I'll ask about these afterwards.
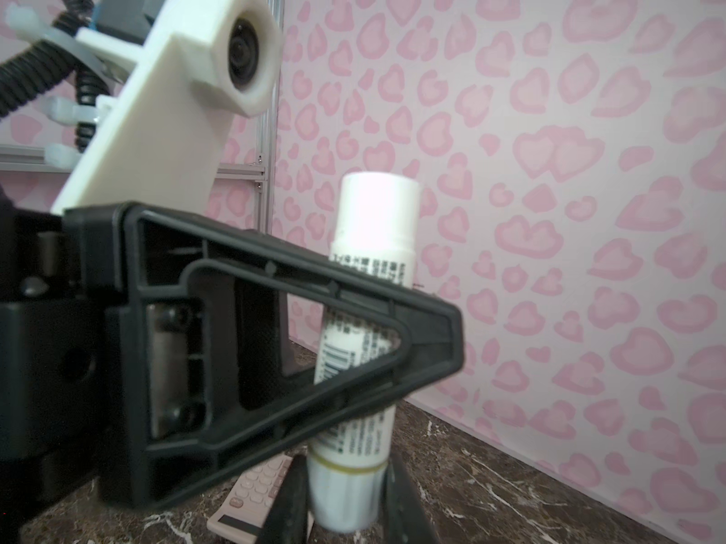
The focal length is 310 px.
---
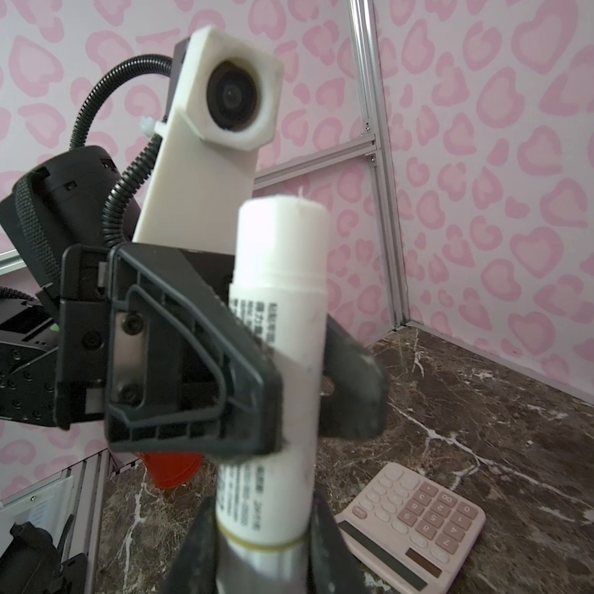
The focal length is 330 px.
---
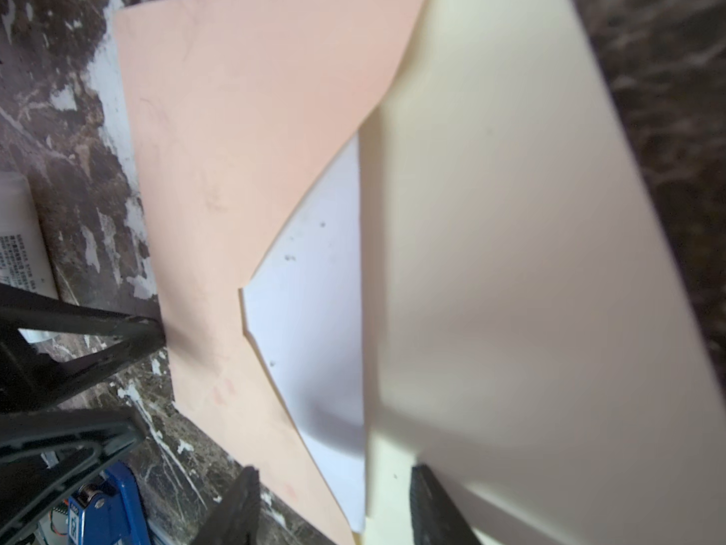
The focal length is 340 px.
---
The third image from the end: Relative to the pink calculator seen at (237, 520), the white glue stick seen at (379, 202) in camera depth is closer.
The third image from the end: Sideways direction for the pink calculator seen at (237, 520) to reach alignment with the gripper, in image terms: right.
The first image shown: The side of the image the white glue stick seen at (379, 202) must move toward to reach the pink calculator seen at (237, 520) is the left.
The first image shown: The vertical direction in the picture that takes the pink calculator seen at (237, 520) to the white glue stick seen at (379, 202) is up.
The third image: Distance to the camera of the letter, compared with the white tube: closer.
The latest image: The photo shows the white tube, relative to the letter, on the left.
